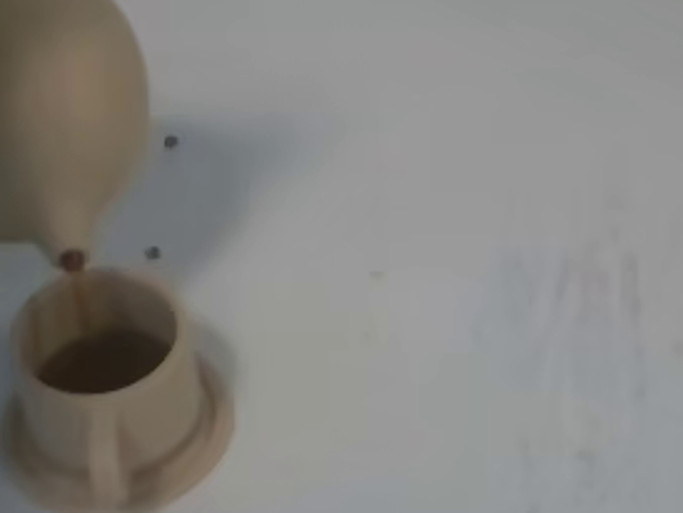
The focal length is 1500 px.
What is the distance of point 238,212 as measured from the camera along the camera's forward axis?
543 mm

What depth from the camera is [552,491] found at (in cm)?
44.1

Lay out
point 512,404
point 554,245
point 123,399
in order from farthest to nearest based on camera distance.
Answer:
point 554,245, point 512,404, point 123,399

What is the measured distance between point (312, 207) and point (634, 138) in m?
0.121

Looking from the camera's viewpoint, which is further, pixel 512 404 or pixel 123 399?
pixel 512 404

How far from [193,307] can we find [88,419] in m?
0.104

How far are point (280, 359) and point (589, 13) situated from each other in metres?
0.225

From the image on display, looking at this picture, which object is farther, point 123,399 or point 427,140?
point 427,140

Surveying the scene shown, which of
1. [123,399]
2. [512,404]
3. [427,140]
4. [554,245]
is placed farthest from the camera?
[427,140]

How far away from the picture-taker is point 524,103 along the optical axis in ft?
1.916

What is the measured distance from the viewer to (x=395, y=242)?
52.7cm

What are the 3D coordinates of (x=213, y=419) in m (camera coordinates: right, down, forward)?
(-0.040, 0.050, 0.462)

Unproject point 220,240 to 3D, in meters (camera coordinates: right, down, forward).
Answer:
(-0.043, -0.006, 0.531)

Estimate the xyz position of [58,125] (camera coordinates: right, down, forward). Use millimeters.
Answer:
(-67, -31, 355)

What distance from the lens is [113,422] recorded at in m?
0.411

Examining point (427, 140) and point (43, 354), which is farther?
point (427, 140)

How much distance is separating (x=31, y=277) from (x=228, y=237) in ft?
0.232

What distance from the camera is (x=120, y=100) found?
367 millimetres

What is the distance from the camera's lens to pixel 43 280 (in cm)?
51.9

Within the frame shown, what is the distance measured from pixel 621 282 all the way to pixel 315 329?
0.103 metres

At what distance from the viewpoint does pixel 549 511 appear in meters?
0.435

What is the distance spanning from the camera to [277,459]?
1.488 feet

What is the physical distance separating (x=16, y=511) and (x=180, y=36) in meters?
0.254
